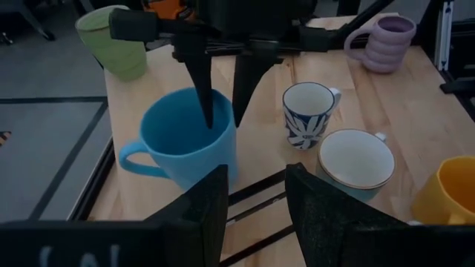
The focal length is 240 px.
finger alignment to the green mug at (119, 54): left: 21.0 cm, up: 4.7 cm
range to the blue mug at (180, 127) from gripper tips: 15.6 cm
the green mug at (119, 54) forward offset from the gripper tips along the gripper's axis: 32.2 cm
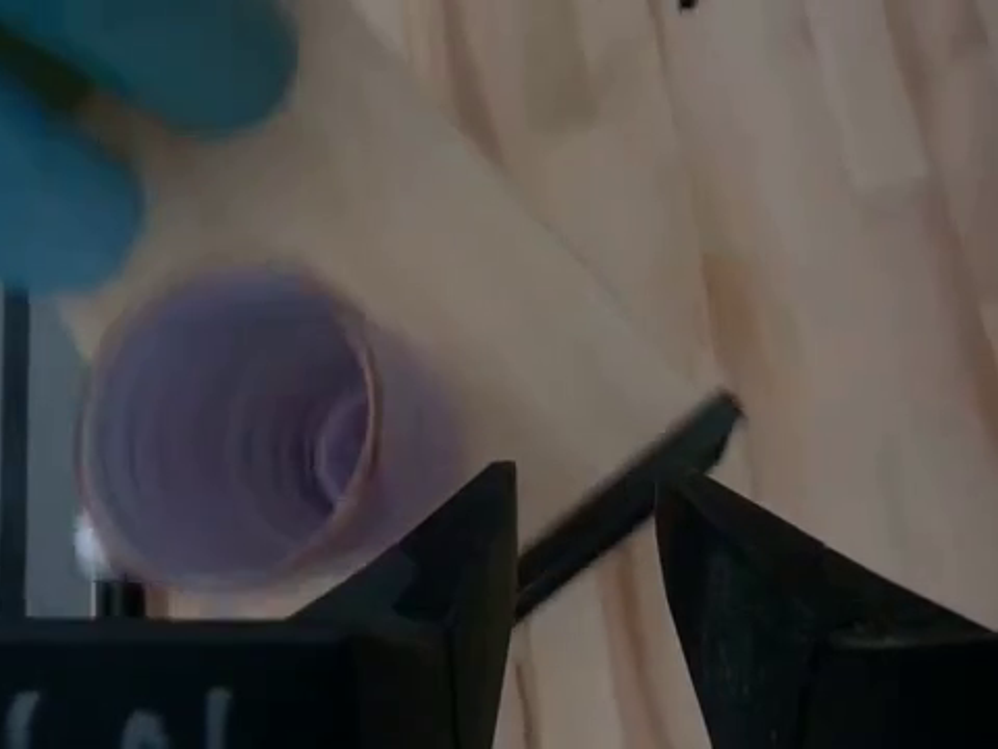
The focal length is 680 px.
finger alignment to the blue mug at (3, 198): left: 20.7 cm, up: 3.5 cm
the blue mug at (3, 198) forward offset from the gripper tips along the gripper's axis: 15.5 cm
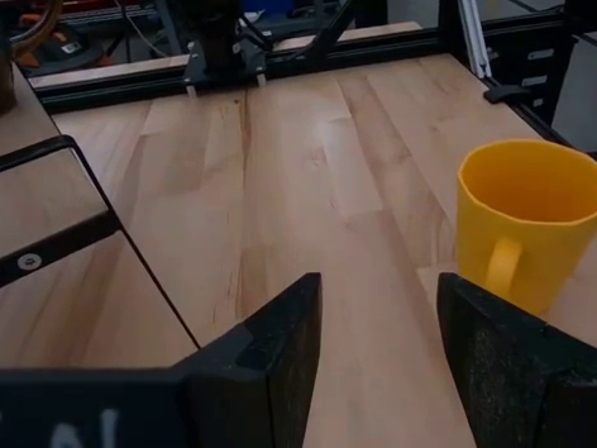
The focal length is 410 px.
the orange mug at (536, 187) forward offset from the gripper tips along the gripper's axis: 18.3 cm
